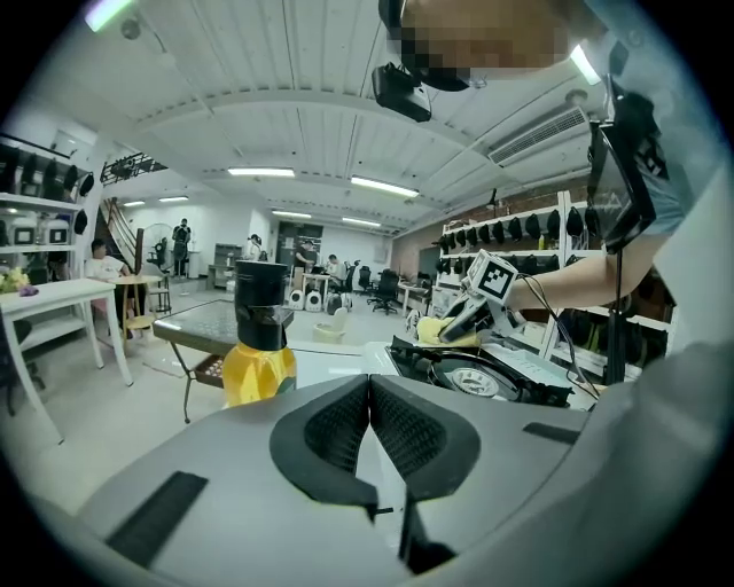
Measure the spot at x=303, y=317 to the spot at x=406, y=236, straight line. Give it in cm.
Estimated: 380.5 centimetres.
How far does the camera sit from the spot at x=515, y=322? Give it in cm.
It's 26.8 centimetres away.
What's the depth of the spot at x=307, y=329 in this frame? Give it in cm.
I'd say 261.6 centimetres.
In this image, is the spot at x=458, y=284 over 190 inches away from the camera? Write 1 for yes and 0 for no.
0
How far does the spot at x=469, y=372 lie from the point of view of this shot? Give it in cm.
Its depth is about 22.0 centimetres.
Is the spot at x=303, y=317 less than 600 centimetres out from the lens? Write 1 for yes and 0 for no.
1
